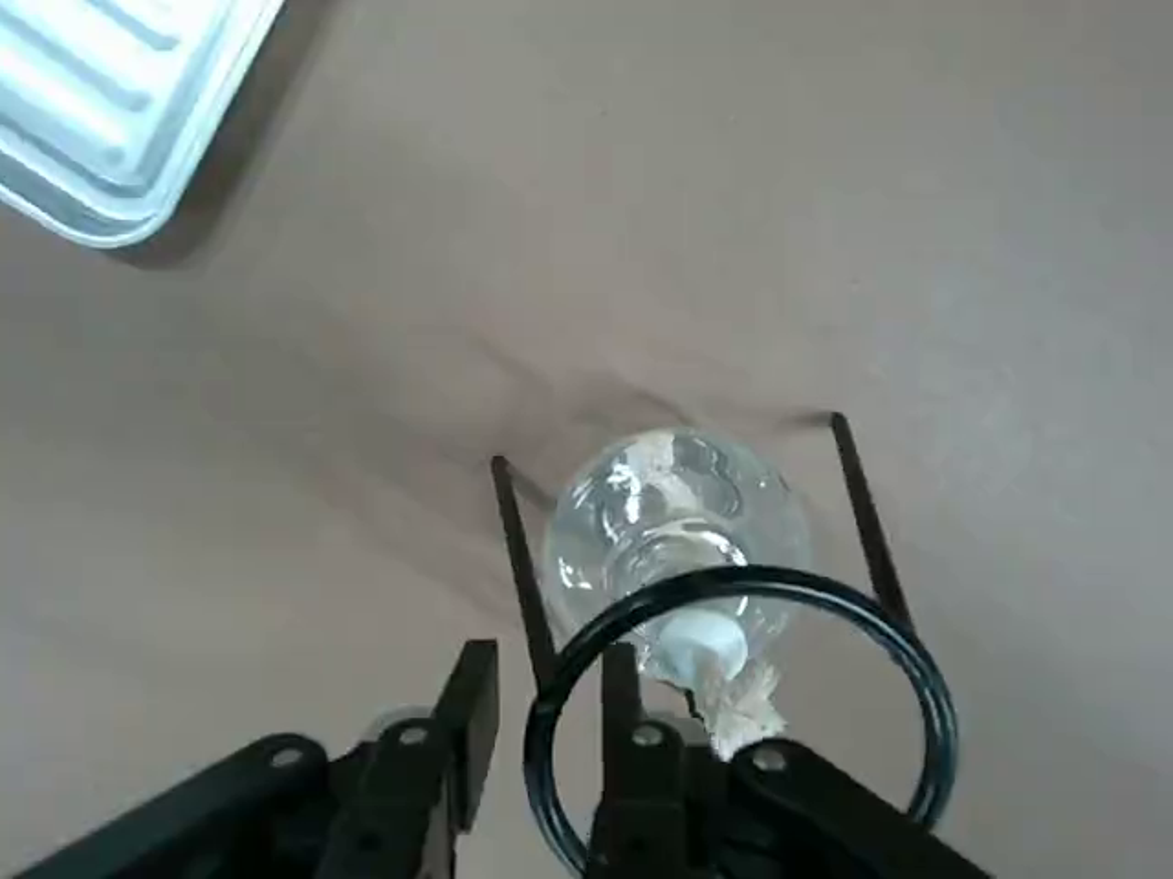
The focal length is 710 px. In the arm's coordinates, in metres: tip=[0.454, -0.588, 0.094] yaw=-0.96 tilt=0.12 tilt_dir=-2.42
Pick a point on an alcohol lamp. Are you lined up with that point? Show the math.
Alcohol lamp: pixel (679, 520)
Spot straight below the gripper: (551, 679)
Error right in the image ≈ 0.036 m
Error up in the image ≈ 0.010 m
Image right, in the arm's axes = (cos(yaw), sin(yaw)) = (cos(-0.96), sin(-0.96)) = (0.574, -0.819)
Image up, in the arm's axes = (-sin(yaw), cos(yaw)) = (0.819, 0.574)
Move = error right × image right + error up × image up = 0.036 × (0.574, -0.819) + 0.010 × (0.819, 0.574) = (0.029, -0.024) m
New position = tip + move = (0.454, -0.588) + (0.029, -0.024) = (0.483, -0.612) m
Length of the move = √(0.029² + (-0.024)²) = 0.038 m
Lined up (within 0.02 m)? 0.038 ≥ 0.02, so no
